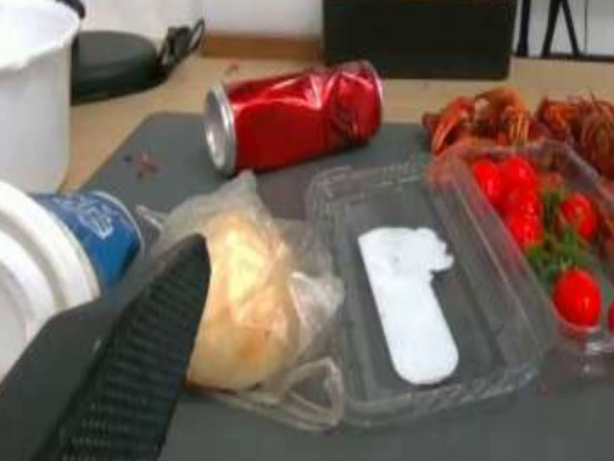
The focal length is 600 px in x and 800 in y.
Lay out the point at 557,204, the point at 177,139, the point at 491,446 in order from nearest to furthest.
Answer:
the point at 491,446 < the point at 557,204 < the point at 177,139

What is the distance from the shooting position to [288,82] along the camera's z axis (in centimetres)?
48.4

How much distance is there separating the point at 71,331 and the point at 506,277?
0.272 m

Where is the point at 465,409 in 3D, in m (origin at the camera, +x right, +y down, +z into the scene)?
(0.076, 0.064, 0.281)

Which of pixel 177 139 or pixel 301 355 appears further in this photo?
pixel 177 139

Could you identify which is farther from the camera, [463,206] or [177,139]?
[177,139]

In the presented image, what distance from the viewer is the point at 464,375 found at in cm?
29.4

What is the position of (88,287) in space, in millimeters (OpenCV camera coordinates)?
(-89, 17, 264)

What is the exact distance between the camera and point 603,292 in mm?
328

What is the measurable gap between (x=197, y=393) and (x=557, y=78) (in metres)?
0.570

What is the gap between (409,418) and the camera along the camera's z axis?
0.904 ft

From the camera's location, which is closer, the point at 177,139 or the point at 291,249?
the point at 291,249

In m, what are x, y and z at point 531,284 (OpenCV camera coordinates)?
(0.118, 0.022, 0.302)

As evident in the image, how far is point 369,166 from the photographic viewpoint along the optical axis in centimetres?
49.5

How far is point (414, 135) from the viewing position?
54.7 cm

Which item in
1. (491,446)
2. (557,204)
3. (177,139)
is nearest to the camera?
(491,446)

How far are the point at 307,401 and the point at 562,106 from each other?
0.359 m

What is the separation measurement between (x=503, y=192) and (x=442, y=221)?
47 millimetres

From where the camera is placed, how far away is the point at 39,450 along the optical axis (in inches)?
2.92

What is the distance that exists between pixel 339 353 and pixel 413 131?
0.937ft

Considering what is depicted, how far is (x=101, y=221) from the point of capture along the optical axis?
0.299m

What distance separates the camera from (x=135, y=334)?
0.309 ft

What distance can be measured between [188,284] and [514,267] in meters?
0.248
